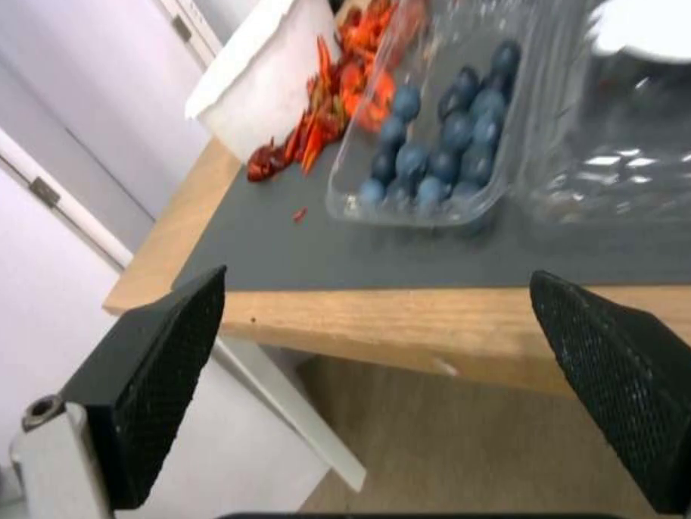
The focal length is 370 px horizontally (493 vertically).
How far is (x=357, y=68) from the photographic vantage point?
1.193ft

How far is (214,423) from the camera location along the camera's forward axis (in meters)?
0.910

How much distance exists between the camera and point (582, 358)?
96 millimetres

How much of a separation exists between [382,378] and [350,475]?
0.247 meters

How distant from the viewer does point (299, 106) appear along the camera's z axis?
1.451 feet

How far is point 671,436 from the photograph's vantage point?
69 mm

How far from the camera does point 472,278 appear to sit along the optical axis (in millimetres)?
184

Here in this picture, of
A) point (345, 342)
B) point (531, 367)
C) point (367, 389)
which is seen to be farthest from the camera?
point (367, 389)

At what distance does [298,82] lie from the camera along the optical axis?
43.3 cm

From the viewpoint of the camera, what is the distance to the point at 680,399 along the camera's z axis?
0.224 feet

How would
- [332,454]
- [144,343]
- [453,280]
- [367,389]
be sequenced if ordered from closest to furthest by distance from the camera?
[144,343] → [453,280] → [332,454] → [367,389]

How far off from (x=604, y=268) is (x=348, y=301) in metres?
0.138

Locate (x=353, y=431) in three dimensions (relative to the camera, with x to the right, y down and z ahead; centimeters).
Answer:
(2.3, 40.5, 114.4)

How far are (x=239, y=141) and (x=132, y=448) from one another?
42.4 cm

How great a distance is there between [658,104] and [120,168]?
45.90 inches

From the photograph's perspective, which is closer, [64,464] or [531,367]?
[64,464]

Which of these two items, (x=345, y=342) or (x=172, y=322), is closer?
(x=172, y=322)

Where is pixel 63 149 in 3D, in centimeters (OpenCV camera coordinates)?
(-66.7, -19.4, 86.1)

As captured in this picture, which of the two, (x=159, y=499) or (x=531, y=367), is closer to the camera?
(x=531, y=367)

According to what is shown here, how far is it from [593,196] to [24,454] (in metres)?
0.201

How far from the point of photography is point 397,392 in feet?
3.667

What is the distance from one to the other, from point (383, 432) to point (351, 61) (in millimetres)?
885

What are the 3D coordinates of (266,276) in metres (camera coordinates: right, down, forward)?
(-0.070, 0.012, 0.324)
